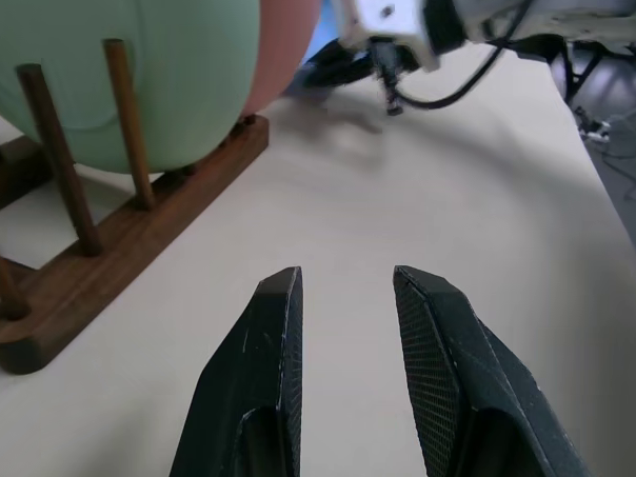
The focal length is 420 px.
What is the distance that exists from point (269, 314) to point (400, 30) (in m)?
0.266

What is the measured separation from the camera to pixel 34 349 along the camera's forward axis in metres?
0.153

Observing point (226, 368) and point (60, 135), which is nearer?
point (226, 368)

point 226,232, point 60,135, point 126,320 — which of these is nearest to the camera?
point 60,135

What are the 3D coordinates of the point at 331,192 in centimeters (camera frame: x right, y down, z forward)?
(0.9, -3.0, 27.4)

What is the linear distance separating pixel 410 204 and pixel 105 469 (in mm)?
215

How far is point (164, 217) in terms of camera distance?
0.700 feet

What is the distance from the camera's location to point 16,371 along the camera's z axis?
0.505ft

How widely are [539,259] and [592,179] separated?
13.6 cm

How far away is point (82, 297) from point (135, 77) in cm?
9.4

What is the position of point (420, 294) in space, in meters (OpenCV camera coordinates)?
(0.020, 0.011, 0.079)

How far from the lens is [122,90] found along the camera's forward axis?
165 millimetres

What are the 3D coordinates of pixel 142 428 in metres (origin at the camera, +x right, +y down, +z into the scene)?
(-0.063, 0.068, 0.146)

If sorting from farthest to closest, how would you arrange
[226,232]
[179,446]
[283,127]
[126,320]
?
[283,127], [226,232], [126,320], [179,446]

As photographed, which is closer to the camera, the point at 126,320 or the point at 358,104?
the point at 126,320

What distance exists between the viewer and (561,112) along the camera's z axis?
432 mm

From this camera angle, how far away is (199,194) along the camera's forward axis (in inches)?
9.39

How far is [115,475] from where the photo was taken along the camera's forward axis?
0.435 ft

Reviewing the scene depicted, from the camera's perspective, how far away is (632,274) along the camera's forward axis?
0.810ft

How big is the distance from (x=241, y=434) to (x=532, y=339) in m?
0.183

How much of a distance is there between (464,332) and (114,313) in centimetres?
16.5

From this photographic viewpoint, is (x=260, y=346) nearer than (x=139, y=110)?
Yes

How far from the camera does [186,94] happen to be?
17.7cm
